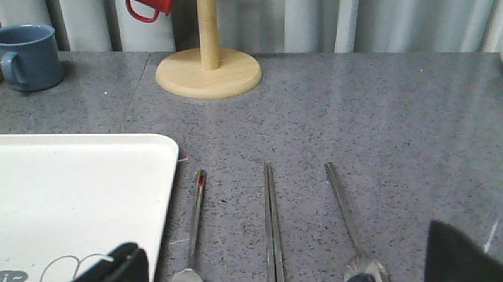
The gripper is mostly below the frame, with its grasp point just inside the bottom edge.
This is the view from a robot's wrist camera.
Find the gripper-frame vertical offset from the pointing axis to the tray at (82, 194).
4.4 inches down
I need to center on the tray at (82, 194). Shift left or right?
left
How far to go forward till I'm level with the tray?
10.8 inches
